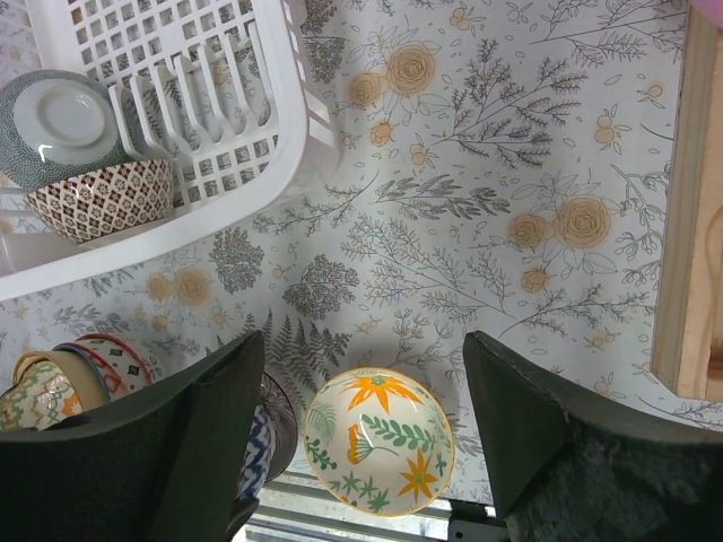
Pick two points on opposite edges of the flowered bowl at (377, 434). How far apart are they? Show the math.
True span ≈ 12.2 cm
Edge pixels: (304, 442), (453, 442)
Span in the image = 453 − 304 = 149 px
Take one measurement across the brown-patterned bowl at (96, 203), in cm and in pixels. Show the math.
True span ≈ 5.0 cm
Edge pixels: (94, 170), (113, 233)
Span in the image = √((113 − 94)² + (233 − 170)²) = 66 px
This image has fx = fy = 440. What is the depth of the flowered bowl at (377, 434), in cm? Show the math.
Distance from the camera = focal length × true span ÷ span in the image = 440 × 12.2 ÷ 149 = 36.0 cm
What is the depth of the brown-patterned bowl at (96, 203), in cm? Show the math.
Distance from the camera = focal length × true span ÷ span in the image = 440 × 5.0 ÷ 66 = 33.3 cm
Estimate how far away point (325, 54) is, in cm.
37.8
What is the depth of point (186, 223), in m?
0.26
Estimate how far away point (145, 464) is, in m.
0.07
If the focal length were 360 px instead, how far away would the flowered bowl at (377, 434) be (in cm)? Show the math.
Distance from the camera = focal length × true span ÷ span in the image = 360 × 12.2 ÷ 149 = 29.5 cm
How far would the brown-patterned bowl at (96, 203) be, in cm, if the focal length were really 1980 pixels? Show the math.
Distance from the camera = focal length × true span ÷ span in the image = 1980 × 5.0 ÷ 66 = 150.0 cm
